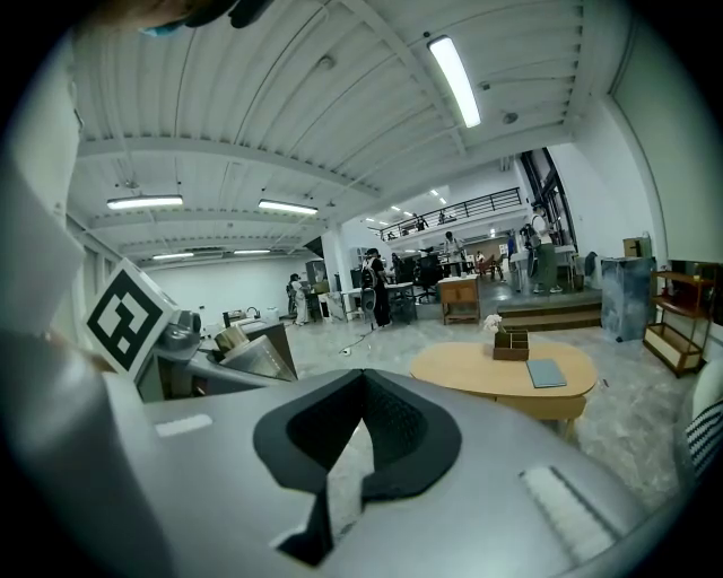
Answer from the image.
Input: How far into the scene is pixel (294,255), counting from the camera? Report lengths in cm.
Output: 553.9
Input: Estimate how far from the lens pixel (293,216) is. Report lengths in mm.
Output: 3816
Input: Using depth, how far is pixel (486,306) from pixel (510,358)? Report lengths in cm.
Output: 208.8
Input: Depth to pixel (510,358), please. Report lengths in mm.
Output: 683
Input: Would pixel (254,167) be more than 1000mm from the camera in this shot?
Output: Yes.
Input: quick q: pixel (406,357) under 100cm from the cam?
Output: No.
